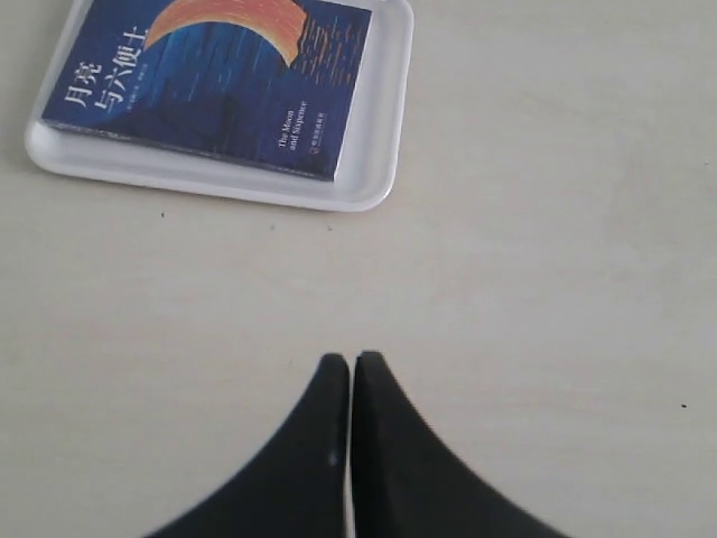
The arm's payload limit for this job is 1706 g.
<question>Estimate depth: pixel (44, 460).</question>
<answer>329mm</answer>
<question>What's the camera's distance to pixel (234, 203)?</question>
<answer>387mm</answer>
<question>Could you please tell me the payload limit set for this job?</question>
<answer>1706 g</answer>
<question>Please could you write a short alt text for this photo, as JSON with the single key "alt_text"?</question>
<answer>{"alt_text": "A blue book in a white tray on a pale surface, with dark gripper tips at the bottom"}</answer>
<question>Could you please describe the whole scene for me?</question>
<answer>A blue book with an orange arc on its cover lies in a white tray with rounded corners, at the upper left of a pale surface. The dark tips of a gripper reach in from the bottom, and the rest of the surface is mostly bare apart from a few small dark specks.</answer>
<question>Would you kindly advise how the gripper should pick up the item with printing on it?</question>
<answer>Grip it gently by its edges.</answer>
